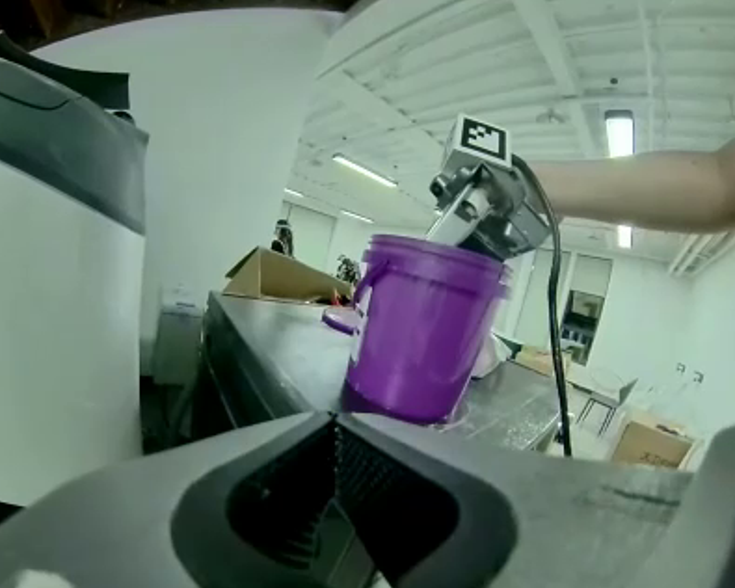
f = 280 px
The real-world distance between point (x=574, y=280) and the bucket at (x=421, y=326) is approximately 630.7cm.
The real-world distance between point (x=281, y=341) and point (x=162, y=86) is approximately 134.2cm.
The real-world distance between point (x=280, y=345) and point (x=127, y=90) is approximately 39.5cm.
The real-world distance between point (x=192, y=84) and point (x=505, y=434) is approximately 161.5cm.
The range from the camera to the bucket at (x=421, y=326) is 25.5cm.
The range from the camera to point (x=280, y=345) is 35.3cm.
